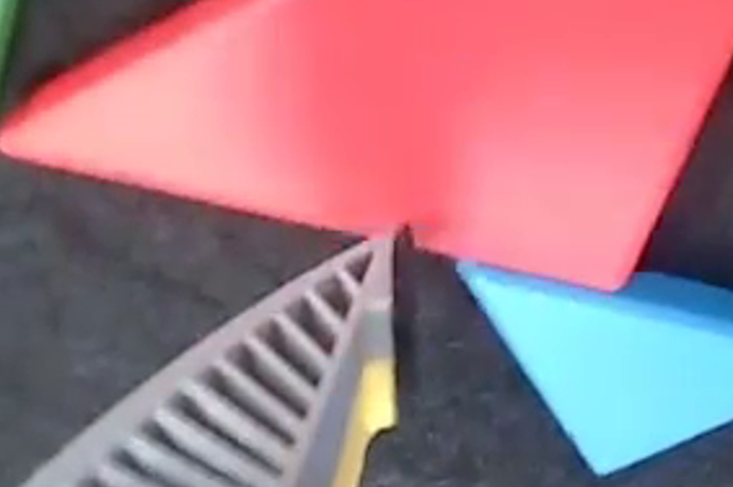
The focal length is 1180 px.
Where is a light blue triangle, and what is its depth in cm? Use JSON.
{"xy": [641, 363], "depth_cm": 13.3}
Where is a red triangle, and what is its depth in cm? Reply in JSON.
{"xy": [488, 16], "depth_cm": 11.4}
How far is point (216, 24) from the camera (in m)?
0.115
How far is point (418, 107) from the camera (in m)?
0.118
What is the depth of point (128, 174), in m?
0.123
